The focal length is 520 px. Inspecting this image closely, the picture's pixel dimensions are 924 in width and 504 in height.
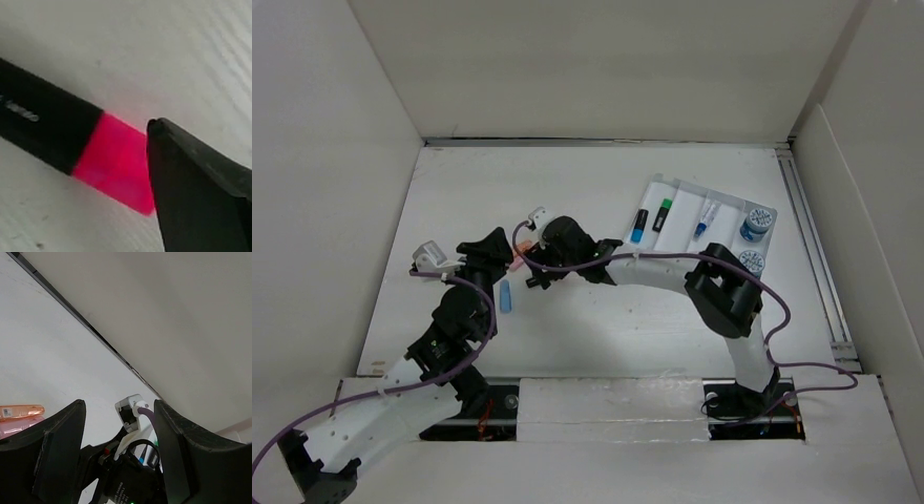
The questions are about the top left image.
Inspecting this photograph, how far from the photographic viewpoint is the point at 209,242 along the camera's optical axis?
0.104m

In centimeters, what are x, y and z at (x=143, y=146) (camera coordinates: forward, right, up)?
(19.3, 0.6, -0.7)

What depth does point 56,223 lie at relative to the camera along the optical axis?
20.6cm

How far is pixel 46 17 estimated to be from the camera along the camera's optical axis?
0.641 feet

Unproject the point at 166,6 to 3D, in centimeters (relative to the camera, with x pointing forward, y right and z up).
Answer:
(19.8, 1.5, 4.6)

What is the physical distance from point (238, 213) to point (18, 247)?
0.445ft

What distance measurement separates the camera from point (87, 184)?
20.4 centimetres

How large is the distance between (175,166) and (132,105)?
0.255 ft

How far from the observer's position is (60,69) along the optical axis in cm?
19.8

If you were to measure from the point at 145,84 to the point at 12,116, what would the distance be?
5.2cm

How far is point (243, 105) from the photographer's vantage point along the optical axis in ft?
0.670

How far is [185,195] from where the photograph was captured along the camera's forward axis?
0.119 meters

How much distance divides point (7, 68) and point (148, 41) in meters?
0.055

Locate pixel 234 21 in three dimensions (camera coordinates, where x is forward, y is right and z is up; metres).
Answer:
(0.200, 0.040, 0.040)

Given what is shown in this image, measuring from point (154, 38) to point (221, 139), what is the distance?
4.5cm

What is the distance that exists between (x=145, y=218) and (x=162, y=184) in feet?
0.233

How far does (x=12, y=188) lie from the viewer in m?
0.203

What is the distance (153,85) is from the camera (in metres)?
0.201
